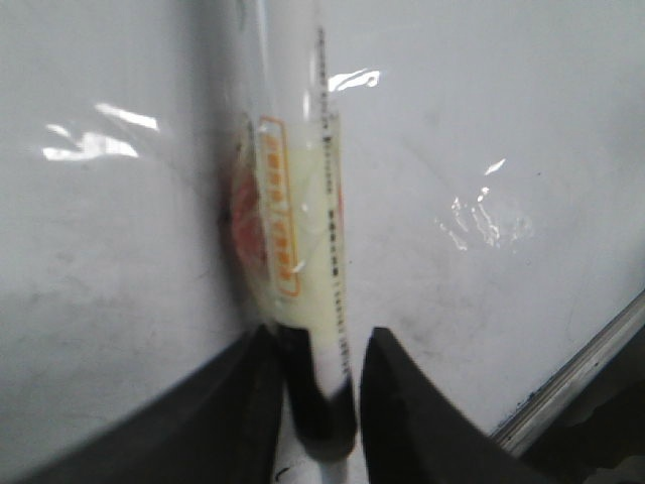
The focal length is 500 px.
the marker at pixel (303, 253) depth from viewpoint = 8.5 cm
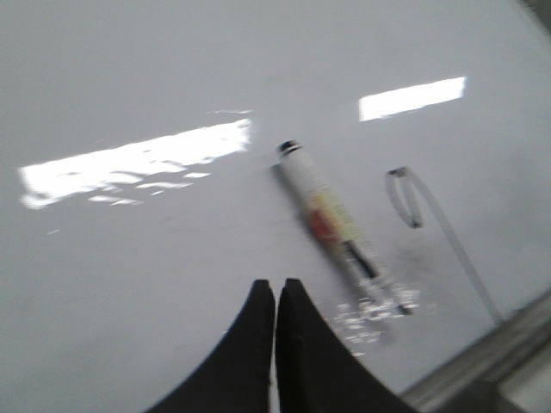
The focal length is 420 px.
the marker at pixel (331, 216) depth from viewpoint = 28.9 cm
